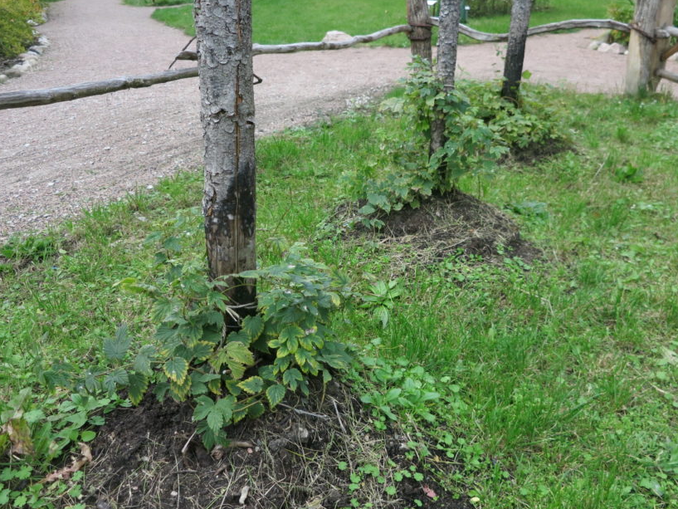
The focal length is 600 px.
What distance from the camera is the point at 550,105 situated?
6.31 m

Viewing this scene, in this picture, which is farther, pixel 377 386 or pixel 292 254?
pixel 377 386

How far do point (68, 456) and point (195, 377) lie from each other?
0.55 m

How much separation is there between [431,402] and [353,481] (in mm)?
644

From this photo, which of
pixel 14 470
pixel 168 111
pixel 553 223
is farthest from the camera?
pixel 168 111

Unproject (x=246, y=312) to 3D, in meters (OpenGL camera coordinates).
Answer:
(-0.38, -0.24, -2.44)

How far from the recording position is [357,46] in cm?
1357

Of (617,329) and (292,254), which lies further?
(617,329)

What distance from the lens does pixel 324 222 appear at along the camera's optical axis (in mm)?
4375

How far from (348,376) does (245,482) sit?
70 cm

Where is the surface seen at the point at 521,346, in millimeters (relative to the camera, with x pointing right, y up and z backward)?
(941, -475, -3041)

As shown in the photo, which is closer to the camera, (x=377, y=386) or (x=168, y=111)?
(x=377, y=386)

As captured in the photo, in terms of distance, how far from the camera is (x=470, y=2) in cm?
1674

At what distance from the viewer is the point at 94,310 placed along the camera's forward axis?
3377 mm

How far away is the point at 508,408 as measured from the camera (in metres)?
2.64

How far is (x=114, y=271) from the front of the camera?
378 cm

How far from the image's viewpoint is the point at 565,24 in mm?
7684

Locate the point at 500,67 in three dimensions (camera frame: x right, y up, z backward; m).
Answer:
(2.92, 3.36, -10.70)

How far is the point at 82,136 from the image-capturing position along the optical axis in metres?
6.75

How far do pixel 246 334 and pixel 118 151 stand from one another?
4628mm

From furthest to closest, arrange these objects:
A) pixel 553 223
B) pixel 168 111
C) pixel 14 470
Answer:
1. pixel 168 111
2. pixel 553 223
3. pixel 14 470

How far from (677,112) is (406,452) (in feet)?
22.7

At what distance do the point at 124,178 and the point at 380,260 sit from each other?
2791 millimetres
